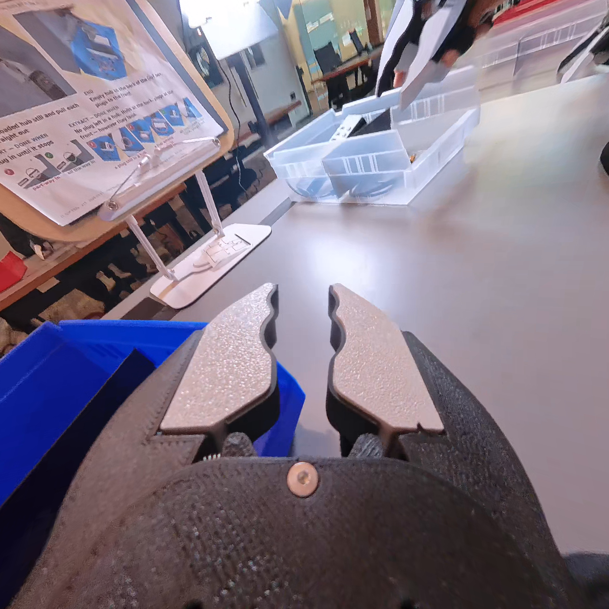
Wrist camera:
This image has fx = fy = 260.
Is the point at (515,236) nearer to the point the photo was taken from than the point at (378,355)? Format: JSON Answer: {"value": false}
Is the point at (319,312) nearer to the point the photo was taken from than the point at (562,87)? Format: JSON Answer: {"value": true}
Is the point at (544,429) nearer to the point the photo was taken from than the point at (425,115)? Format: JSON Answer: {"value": true}
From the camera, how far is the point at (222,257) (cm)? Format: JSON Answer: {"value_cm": 45.1}
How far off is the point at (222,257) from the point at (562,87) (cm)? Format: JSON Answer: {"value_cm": 66.8}
